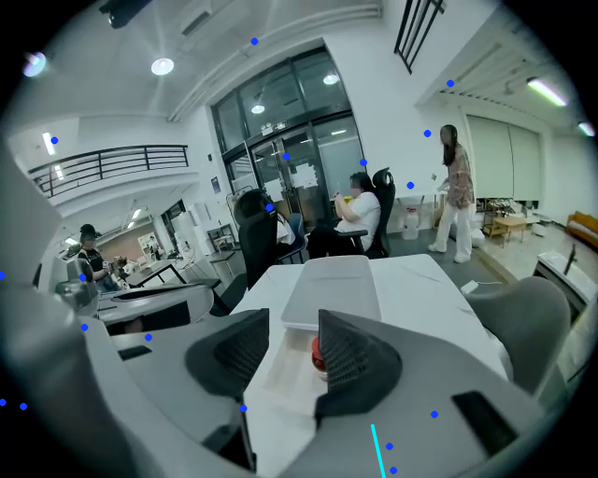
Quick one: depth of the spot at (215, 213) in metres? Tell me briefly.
Its depth is about 3.88 m.
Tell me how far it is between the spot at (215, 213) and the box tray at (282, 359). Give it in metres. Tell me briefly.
4.52 m or so.
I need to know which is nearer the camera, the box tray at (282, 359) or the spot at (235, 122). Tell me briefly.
The box tray at (282, 359) sits closer.
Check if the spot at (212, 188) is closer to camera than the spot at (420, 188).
No.
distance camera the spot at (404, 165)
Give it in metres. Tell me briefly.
2.02 m from the camera.
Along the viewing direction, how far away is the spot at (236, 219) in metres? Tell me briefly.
About 0.63 m from the camera.
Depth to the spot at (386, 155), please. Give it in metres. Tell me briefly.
Depth: 2.07 m.
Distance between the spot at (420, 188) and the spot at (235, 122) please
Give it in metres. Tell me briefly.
Somewhere around 4.60 m.
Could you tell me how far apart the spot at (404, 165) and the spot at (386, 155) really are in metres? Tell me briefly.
Roughly 0.38 m in a straight line.
